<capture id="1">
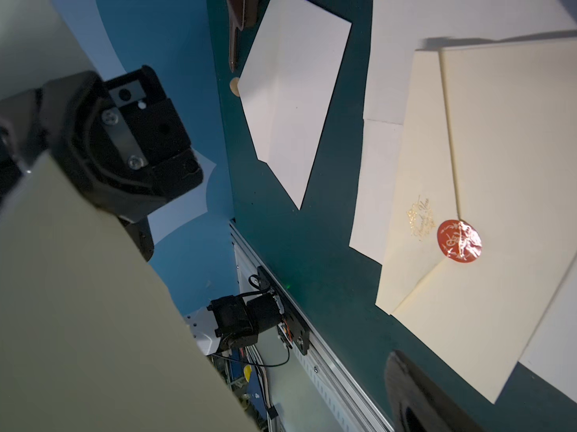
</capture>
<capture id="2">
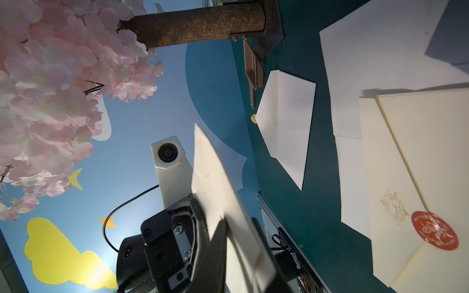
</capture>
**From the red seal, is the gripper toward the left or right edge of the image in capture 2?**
Left

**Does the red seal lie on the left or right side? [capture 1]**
Right

